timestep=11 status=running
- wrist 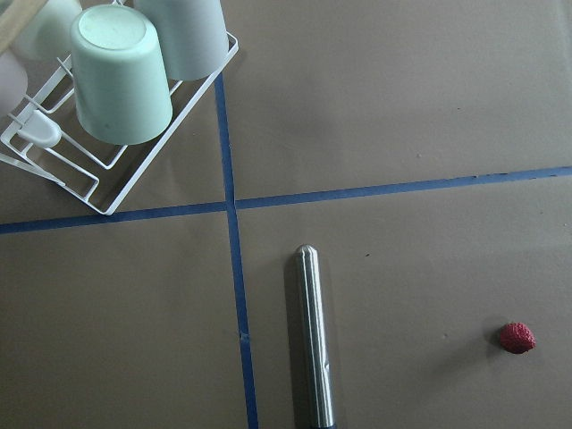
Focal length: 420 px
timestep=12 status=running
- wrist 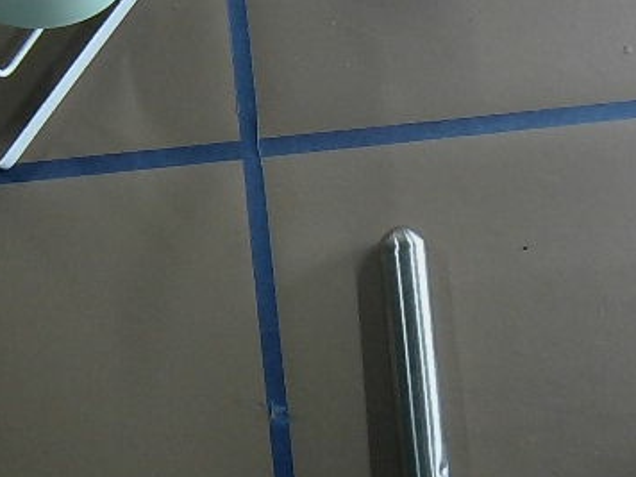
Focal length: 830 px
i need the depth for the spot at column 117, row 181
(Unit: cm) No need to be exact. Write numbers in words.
forty-three centimetres
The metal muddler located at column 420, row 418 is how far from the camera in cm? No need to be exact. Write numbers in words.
forty-one centimetres
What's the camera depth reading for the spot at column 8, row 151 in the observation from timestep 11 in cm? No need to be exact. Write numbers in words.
forty-two centimetres
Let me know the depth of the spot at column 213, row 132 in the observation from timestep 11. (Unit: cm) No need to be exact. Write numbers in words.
forty-four centimetres
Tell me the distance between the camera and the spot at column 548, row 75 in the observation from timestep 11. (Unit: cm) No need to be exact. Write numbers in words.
forty-seven centimetres
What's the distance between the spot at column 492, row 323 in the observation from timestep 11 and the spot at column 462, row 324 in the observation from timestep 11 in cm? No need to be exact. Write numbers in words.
three centimetres
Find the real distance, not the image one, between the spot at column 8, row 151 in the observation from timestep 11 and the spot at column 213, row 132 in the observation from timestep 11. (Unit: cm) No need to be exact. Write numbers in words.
twenty-one centimetres
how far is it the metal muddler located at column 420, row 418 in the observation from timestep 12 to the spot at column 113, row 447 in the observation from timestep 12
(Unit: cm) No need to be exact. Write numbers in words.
fifteen centimetres
